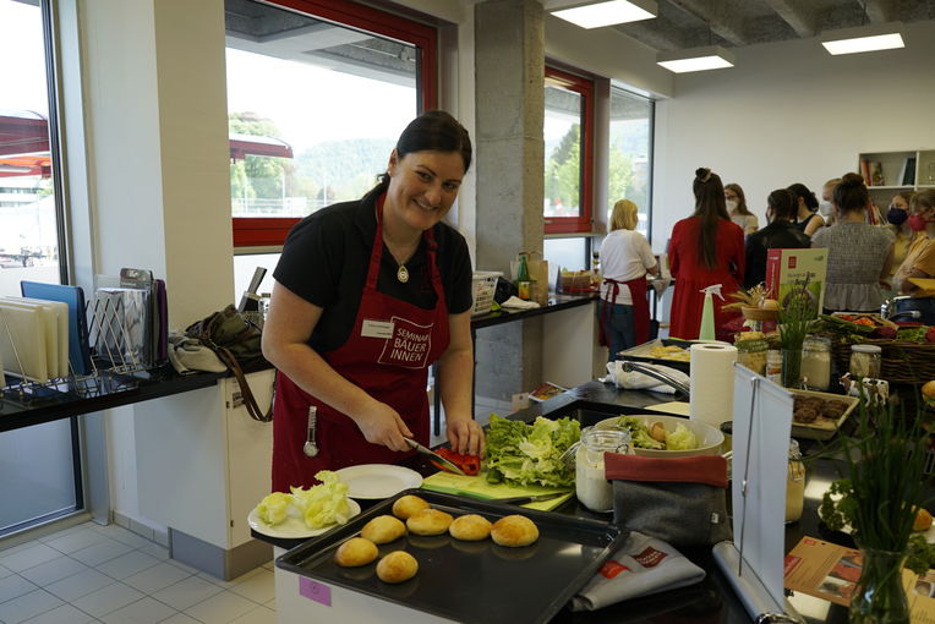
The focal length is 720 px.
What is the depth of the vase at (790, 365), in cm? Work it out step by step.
Opposite edges: (792, 349), (791, 388)
Physical size: about 11.6 cm
Size in the image = sqrt((792 - 791)^2 + (388 - 349)^2) = 39 px
Depth = focal length * physical size / size in the image = 720 * 11.6 / 39 = 214.2 cm
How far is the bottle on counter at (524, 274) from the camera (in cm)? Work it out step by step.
Opposite edges: (521, 253), (525, 300)
Physical size: about 32.5 cm
Size in the image = sqrt((525 - 521)^2 + (300 - 253)^2) = 47 px
Depth = focal length * physical size / size in the image = 720 * 32.5 / 47 = 497.9 cm
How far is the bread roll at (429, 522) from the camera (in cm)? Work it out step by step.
Opposite edges: (405, 522), (452, 522)
Physical size: about 7.6 cm
Size in the image = 452 - 405 = 47 px
Depth = focal length * physical size / size in the image = 720 * 7.6 / 47 = 116.4 cm
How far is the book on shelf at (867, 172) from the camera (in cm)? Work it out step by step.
Opposite edges: (867, 154), (867, 186)
Physical size: about 32.7 cm
Size in the image = 186 - 154 = 32 px
Depth = focal length * physical size / size in the image = 720 * 32.7 / 32 = 735.8 cm
